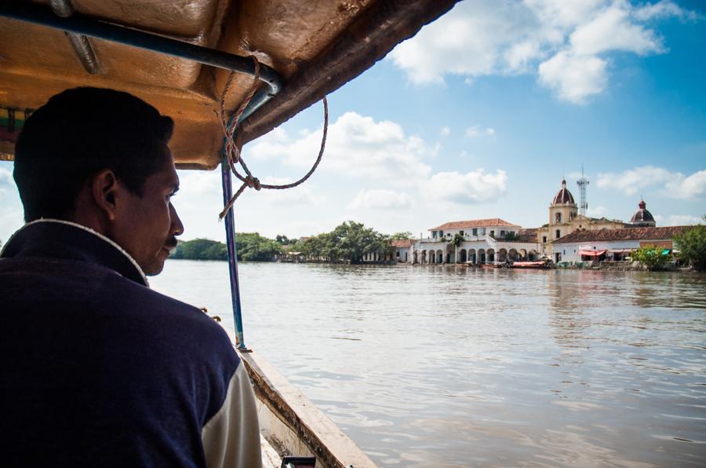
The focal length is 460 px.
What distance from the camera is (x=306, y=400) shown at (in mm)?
3070

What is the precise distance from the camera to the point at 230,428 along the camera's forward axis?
0.96m

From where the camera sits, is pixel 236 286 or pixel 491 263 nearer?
pixel 236 286

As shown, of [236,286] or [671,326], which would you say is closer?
[236,286]

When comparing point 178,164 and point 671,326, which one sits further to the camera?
point 671,326

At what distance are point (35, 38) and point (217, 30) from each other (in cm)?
74

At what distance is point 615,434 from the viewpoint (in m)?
4.94

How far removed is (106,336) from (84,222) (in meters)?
0.33

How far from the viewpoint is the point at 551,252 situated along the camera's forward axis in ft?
203

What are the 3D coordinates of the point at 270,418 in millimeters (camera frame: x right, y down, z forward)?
(-579, 1293, 3219)

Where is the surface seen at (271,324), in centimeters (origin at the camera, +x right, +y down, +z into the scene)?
(-220, 243, 1234)

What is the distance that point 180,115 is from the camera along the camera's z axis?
110 inches

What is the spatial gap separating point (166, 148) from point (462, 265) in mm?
65901

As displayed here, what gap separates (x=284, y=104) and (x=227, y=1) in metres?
0.50

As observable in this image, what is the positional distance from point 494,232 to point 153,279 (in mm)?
51758

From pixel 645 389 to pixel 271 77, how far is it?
6.93 metres

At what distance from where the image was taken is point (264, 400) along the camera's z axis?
132 inches

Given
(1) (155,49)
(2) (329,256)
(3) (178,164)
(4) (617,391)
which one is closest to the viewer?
(1) (155,49)

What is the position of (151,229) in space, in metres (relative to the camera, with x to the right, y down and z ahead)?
(-0.49, -0.01, 1.12)

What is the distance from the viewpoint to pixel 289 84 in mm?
1969

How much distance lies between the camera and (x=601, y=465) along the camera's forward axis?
4258 mm

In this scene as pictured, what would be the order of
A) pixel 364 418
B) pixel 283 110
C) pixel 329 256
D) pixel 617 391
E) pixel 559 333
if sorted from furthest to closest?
pixel 329 256 > pixel 559 333 > pixel 617 391 > pixel 364 418 > pixel 283 110

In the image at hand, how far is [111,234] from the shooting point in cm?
102
